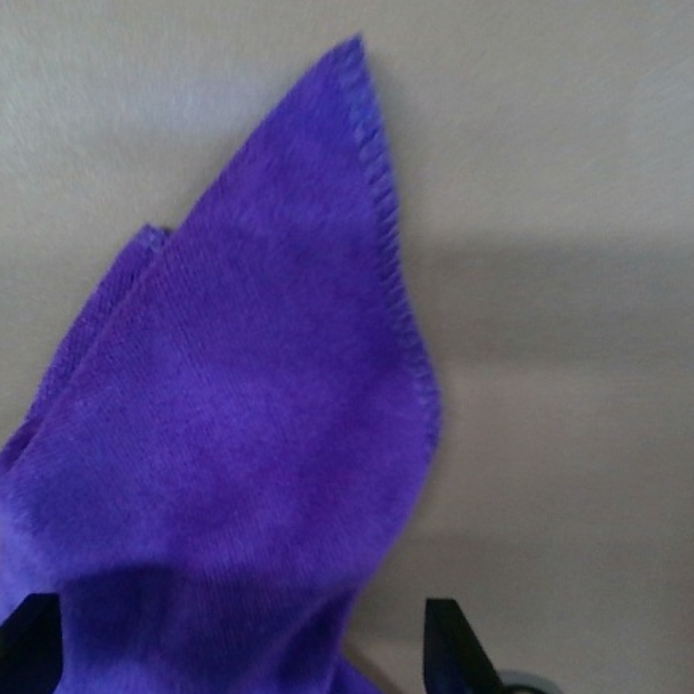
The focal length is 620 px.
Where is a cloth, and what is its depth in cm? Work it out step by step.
Position in the image: (238, 465)
Endpoints: (32, 402), (437, 402)
Size in the image = 437 - 32 = 405 px
Actual size ~ 10.2 cm
Distance = focal length * actual size / size in the image = 620 * 10.2 / 405 = 15.6 cm
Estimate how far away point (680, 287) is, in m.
0.149
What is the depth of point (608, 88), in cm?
13.7
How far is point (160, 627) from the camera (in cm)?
15.8
